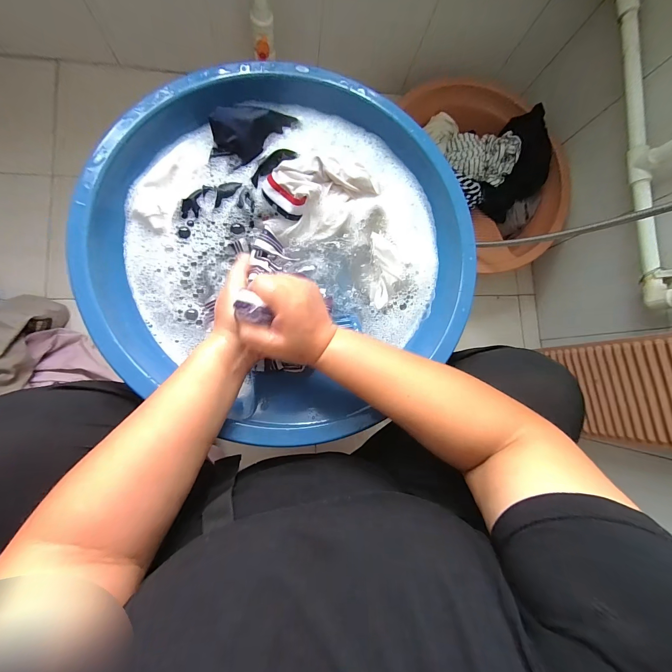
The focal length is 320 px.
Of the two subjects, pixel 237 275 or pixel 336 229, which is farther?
pixel 336 229

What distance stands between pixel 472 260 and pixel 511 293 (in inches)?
23.39

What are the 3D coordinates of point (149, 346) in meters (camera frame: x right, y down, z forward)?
(-0.227, 0.013, 0.386)

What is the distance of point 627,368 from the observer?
58.1cm

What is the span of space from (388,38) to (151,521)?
106.0 centimetres

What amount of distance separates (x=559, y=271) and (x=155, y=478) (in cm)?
96.5

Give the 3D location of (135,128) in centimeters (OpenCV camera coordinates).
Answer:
(-24.7, -25.5, 38.8)

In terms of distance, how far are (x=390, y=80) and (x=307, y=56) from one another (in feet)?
0.74

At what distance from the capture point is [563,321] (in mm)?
828

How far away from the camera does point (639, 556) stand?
17.2cm

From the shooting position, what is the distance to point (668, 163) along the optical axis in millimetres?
578

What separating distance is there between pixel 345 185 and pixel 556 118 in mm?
801

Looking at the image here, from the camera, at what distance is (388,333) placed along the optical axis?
457mm

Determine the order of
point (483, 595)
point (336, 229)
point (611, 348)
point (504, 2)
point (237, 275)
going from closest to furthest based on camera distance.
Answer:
point (483, 595) → point (237, 275) → point (336, 229) → point (611, 348) → point (504, 2)

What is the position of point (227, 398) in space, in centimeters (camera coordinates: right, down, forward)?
(-11.0, 6.3, 31.9)

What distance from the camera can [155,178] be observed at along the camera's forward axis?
0.41m

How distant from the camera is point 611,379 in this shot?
60.7 centimetres

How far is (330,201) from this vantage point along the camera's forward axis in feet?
1.49

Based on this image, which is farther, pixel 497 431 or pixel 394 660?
pixel 497 431

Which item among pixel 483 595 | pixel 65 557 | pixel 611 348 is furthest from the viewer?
pixel 611 348

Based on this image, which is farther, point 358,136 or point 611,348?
point 611,348

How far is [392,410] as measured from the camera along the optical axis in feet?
0.99

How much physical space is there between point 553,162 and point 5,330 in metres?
1.29
